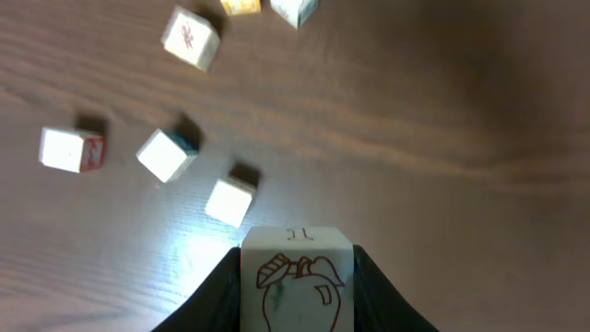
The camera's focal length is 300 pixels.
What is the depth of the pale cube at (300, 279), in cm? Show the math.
Physical size ~ 3.0 cm
Opposite edges: (241, 279), (352, 279)
Size in the image = 352 - 241 = 111 px
Depth = focal length * physical size / size in the image = 300 * 3.0 / 111 = 8.1 cm
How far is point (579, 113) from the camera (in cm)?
26.5
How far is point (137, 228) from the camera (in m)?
0.277
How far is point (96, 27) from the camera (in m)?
0.259
